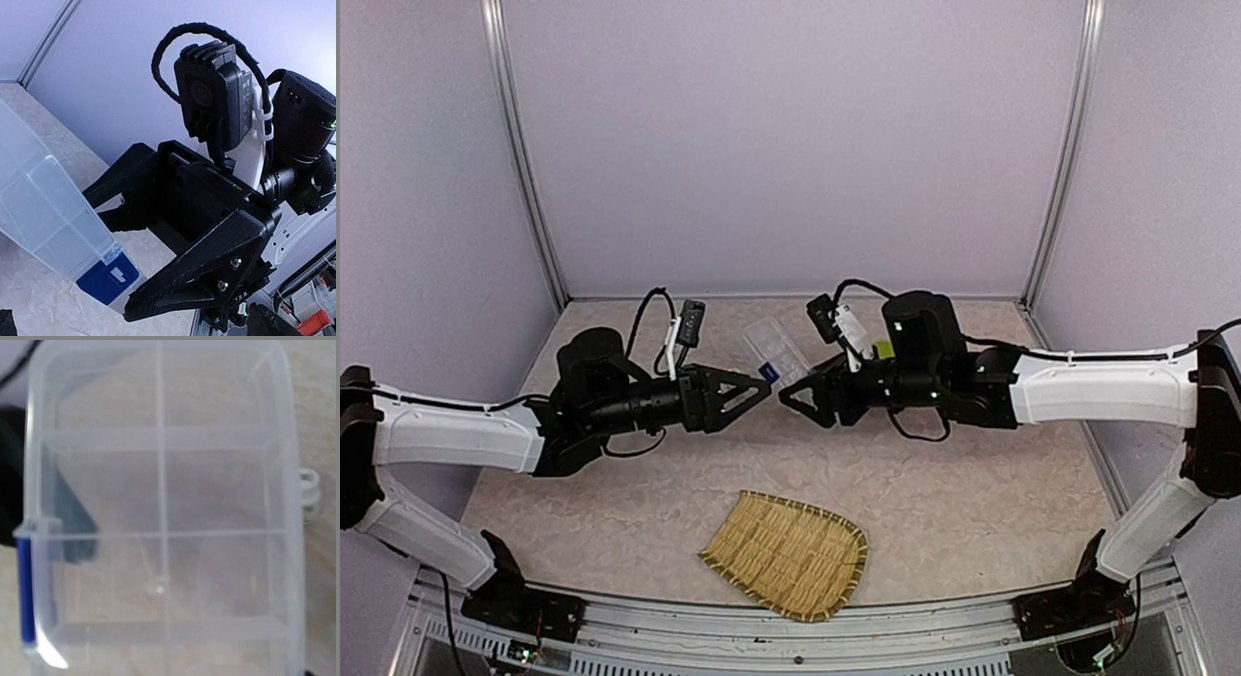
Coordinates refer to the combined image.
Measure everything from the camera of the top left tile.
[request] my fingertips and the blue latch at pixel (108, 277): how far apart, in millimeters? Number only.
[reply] 20
